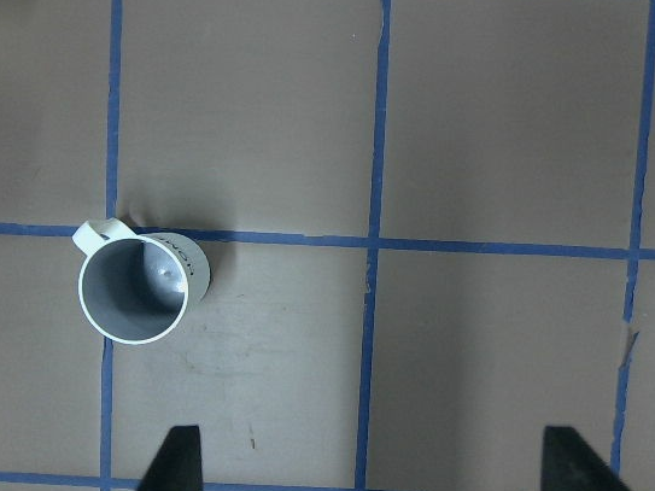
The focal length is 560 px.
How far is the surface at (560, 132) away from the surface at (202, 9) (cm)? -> 34.5 cm
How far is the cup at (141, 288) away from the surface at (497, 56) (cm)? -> 39.1 cm
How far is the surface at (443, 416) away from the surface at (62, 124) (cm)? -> 44.6 cm
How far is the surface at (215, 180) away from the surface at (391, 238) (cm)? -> 17.2 cm
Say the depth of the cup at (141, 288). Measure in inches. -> 20.6 in
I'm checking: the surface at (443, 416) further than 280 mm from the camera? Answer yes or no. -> yes
